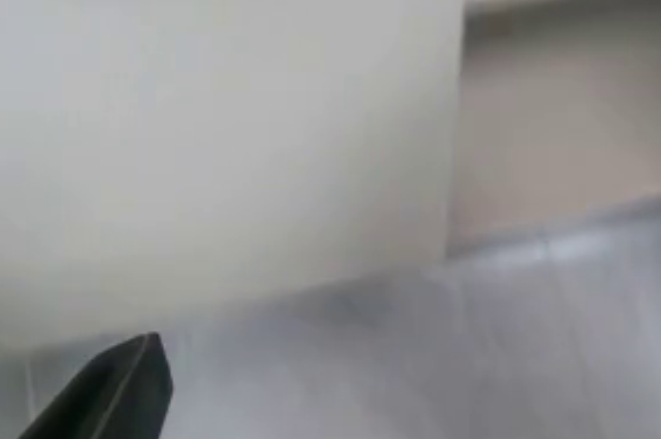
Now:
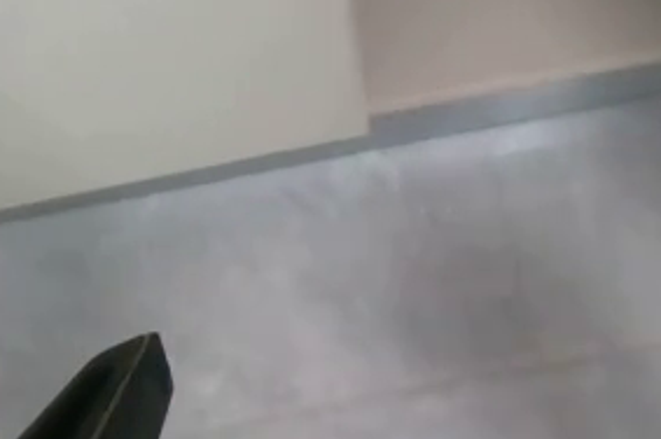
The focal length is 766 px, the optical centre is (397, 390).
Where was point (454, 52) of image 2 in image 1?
[527, 175]
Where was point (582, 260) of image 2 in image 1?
[650, 374]
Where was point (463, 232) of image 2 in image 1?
[528, 346]
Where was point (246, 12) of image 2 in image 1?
[344, 170]
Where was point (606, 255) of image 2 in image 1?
out of view
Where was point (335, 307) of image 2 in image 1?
[400, 427]
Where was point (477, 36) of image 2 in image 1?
[550, 158]
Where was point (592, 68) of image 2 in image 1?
out of view
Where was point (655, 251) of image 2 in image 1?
out of view
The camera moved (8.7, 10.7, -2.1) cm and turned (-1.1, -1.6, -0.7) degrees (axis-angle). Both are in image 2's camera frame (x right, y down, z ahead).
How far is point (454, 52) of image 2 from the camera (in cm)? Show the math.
In image 1: (527, 175)
Lens distortion: small
Corrected for the turn = (527, 175) rotated by (1.1, 1.6, 0.7) degrees = (553, 160)
Shift in y = 160 − 52 = 108 px
Pixels from centre = 160 − 390 = -230 px
Depth = (focal length × move down − pixels from centre × move ahead) / shift = (766 × 10.7 − (-230) × (-2.1)) / 108 = (8196.2 − 483) / 108 = 7713.2 / 108 = 71.4 cm
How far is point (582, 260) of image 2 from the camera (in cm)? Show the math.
In image 1: (650, 374)
Lens distortion: small
Corrected for the turn = (650, 374) rotated by (1.1, 1.6, 0.7) degrees = (674, 362)
Shift in y = 362 − 260 = 102 px
Pixels from centre = 362 − 390 = -28 px
Depth = (focal length × move down − pixels from centre × move ahead) / shift = (766 × 10.7 − (-28) × (-2.1)) / 102 = (8196.2 − 58.8) / 102 = 8137.4 / 102 = 79.8 cm
